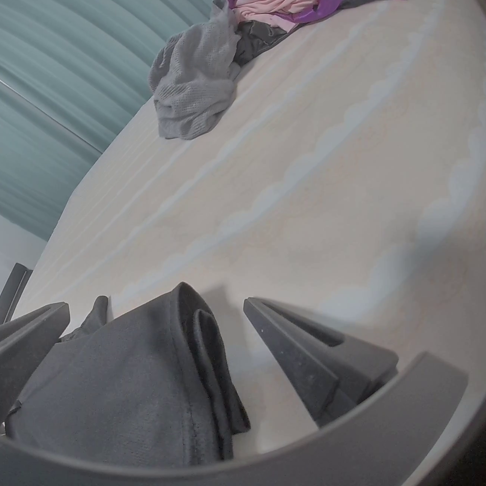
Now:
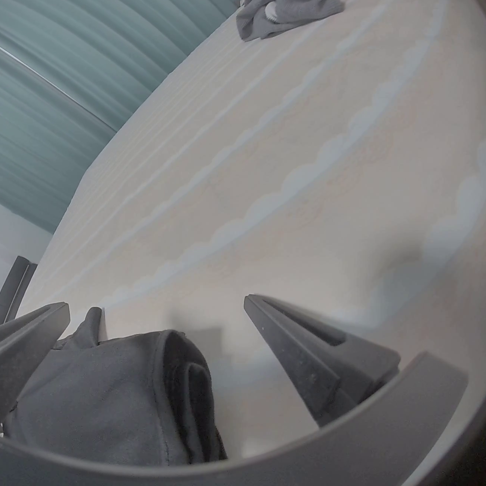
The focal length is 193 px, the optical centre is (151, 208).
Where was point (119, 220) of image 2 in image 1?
[58, 280]
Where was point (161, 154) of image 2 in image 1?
[84, 236]
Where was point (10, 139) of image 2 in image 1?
[5, 157]
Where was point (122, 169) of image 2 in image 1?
[76, 226]
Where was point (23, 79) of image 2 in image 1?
[13, 103]
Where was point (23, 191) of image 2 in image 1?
[19, 203]
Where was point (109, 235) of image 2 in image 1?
[54, 288]
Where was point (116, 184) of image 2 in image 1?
[69, 240]
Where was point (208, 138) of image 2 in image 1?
[93, 248]
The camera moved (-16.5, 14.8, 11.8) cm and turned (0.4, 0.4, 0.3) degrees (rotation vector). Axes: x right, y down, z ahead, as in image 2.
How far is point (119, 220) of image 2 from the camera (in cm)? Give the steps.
Same point in image 1: (58, 280)
Lens distortion: too large to triangulate
Depth: about 27.5 cm
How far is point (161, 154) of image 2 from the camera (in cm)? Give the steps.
Same point in image 1: (84, 236)
Lens distortion: small
Corrected for the turn = (84, 236) rotated by (-0.4, -0.4, -0.3) degrees = (83, 238)
Shift in y = 238 - 154 = 84 px
Pixels from centre = 238 - 208 = 30 px
Depth = (focal length * move down - pixels from centre * move ahead) / shift = (193 * 14.8 - 30 * 11.8) / 84 = (2856.4 - 354) / 84 = 2502.4 / 84 = 29.8 cm
